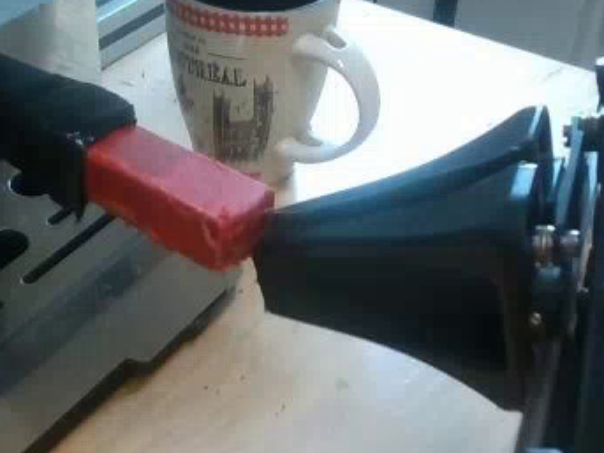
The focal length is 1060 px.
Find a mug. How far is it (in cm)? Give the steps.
Position in the image: (280, 57)
Endpoints: (174, 84), (336, 30)
Size in the image = √((336 − 174)² + (84 − 30)²) = 171 px
Real size ≈ 8.2 cm
Distance from the camera = focal length × real size / size in the image = 1060 × 8.2 / 171 = 50.8 cm
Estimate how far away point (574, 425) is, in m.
0.193
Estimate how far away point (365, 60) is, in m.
0.478
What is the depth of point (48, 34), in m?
0.521
